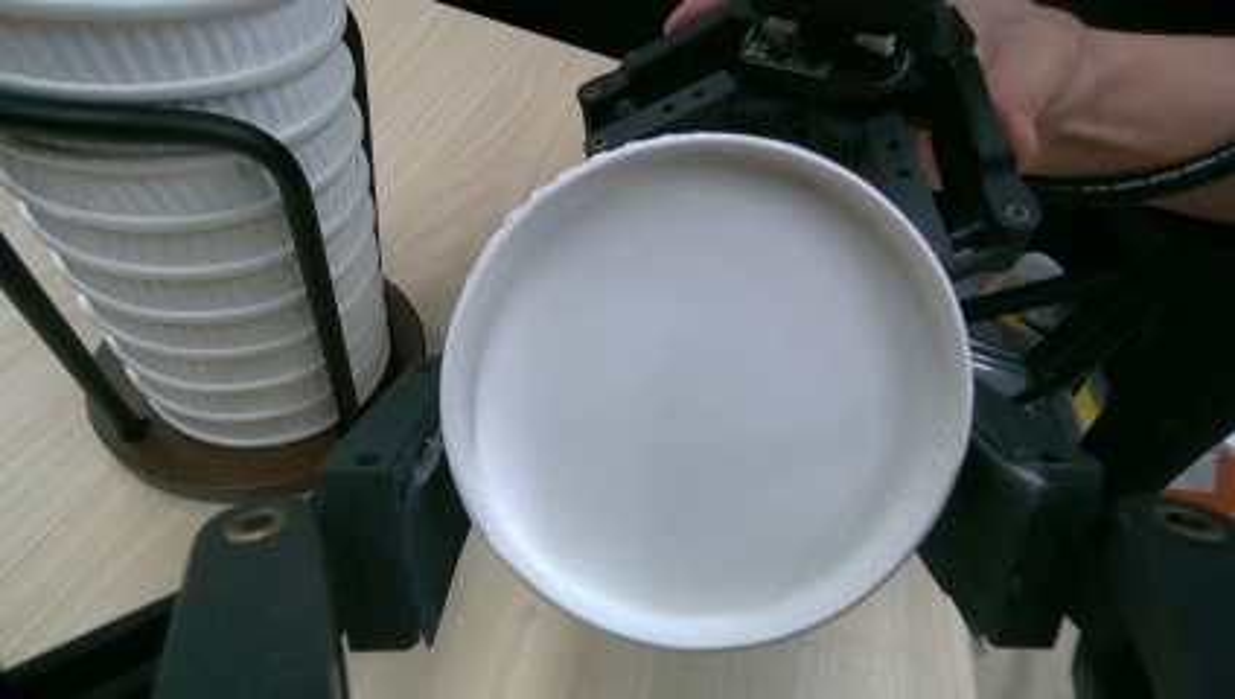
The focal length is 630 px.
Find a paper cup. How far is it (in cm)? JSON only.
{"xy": [706, 371], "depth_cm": 7.5}
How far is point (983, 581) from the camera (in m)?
0.07
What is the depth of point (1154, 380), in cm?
39.7
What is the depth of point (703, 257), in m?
0.07
